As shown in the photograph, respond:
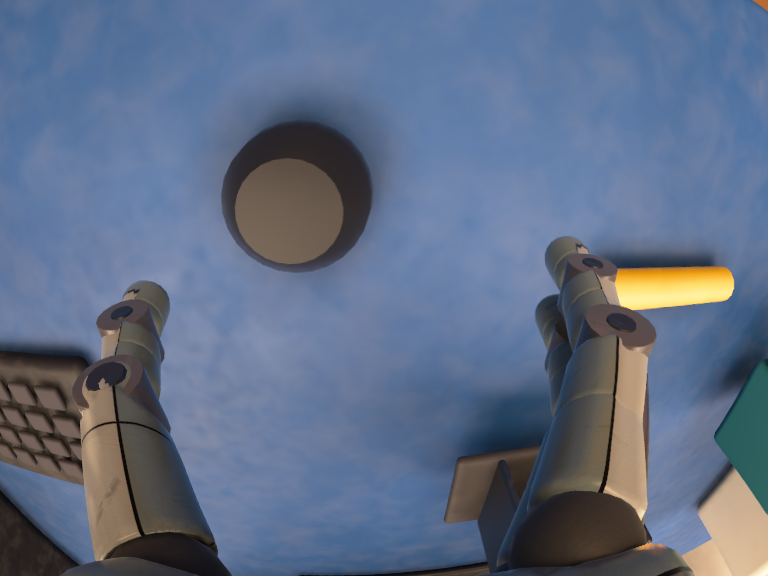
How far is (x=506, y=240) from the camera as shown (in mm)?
276

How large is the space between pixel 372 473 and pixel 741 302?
0.494 meters

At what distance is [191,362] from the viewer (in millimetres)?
309

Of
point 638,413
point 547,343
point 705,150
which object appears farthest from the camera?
point 705,150

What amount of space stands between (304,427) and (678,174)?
417mm

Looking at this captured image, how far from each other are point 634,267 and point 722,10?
26.6 centimetres

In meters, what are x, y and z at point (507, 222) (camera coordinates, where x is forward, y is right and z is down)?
(0.270, 0.090, -0.048)

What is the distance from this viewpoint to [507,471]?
0.292m

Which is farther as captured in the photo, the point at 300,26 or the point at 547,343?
the point at 300,26

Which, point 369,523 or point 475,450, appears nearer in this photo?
point 475,450

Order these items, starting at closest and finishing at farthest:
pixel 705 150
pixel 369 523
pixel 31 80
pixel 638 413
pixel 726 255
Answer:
pixel 638 413 → pixel 31 80 → pixel 705 150 → pixel 726 255 → pixel 369 523

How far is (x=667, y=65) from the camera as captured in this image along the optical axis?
8.36 inches

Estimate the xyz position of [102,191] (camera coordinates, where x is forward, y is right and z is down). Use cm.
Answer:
(23.3, -21.4, -7.3)

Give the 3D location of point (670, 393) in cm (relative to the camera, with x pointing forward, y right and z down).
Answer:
(38.7, 36.7, 13.5)

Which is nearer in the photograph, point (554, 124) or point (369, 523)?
point (554, 124)

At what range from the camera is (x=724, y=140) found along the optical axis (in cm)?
24.0

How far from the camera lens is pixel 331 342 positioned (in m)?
0.308

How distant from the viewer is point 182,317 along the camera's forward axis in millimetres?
288

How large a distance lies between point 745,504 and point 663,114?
84.3 centimetres

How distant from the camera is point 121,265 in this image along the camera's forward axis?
262 mm

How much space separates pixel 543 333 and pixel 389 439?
0.929 feet

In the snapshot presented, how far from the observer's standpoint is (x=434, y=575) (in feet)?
1.777

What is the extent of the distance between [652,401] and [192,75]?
22.48 inches
